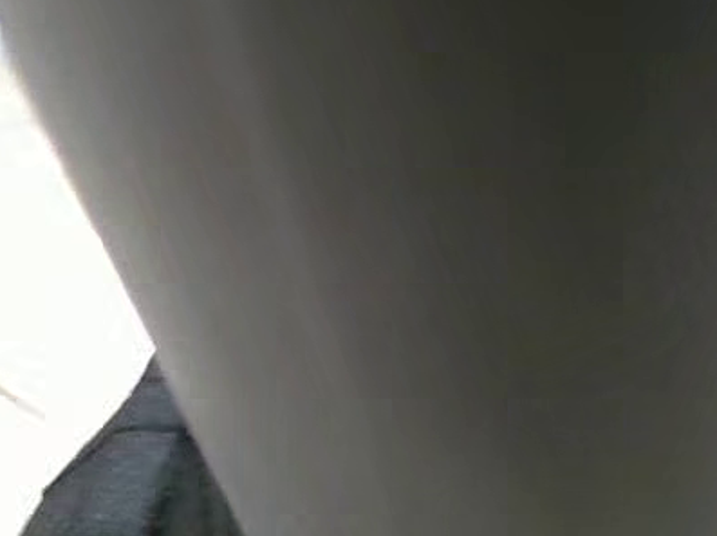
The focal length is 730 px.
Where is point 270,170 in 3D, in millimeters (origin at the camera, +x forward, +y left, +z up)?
(46, 5, 6)

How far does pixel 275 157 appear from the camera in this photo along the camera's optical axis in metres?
0.046

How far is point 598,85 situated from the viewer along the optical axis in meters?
0.040

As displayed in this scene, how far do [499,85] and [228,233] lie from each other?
2.1cm

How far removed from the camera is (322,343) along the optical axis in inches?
2.07

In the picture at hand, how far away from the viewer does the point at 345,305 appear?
0.163 ft

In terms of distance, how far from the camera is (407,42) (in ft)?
0.131

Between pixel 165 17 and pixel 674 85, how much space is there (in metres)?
0.030

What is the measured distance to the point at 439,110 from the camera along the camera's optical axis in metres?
0.041

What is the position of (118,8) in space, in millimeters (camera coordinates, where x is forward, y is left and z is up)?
(45, 15, 16)

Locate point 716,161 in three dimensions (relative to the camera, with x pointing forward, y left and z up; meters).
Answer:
(0.043, -0.022, 0.006)

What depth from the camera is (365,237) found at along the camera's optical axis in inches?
1.82

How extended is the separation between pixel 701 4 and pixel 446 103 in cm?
1.5

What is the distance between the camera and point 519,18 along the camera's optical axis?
3.9cm

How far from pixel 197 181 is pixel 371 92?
1.4 centimetres

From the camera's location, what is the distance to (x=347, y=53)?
0.134 ft

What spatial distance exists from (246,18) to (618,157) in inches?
0.90
